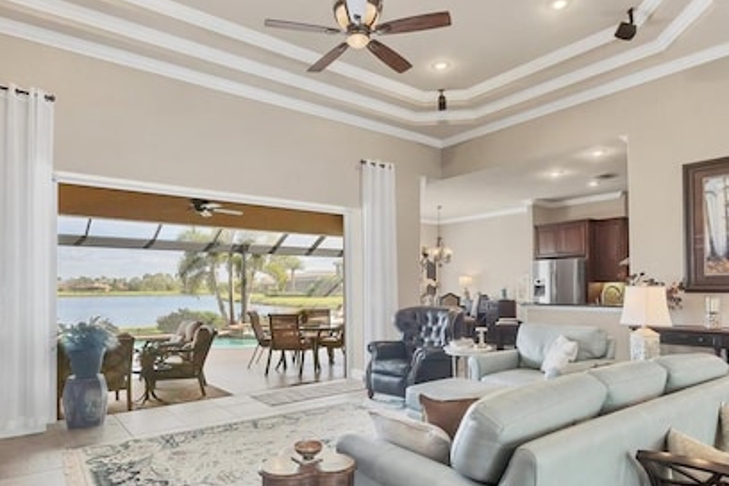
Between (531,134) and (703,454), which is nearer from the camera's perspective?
(703,454)

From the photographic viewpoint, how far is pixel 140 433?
12.9ft

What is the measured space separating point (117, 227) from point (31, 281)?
5386mm

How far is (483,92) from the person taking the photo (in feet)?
19.1

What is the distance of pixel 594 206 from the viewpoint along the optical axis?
377 inches

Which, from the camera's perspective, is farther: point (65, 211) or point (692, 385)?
point (65, 211)

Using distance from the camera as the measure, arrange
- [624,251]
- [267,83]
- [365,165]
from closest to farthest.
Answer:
1. [267,83]
2. [365,165]
3. [624,251]

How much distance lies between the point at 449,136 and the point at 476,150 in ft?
1.56

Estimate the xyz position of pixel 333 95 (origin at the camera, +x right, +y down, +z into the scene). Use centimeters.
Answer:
(-35, -163, 568)

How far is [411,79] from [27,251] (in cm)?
410

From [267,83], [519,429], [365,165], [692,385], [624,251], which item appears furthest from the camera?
[624,251]

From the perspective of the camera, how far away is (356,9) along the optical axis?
3323 millimetres

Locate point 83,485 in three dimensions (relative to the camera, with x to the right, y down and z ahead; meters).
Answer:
(-1.74, 1.50, 2.91)

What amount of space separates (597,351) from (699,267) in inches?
52.9

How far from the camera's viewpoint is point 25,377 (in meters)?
3.93

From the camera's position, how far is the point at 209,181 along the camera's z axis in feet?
16.8

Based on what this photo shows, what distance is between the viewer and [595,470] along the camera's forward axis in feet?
4.94

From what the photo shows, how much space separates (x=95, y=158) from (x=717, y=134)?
222 inches

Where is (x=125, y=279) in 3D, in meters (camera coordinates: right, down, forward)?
(-4.70, 0.75, 9.65)

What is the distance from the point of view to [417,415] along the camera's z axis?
13.1 ft

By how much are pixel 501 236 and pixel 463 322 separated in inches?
236

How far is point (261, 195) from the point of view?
216 inches

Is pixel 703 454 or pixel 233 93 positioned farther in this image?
pixel 233 93
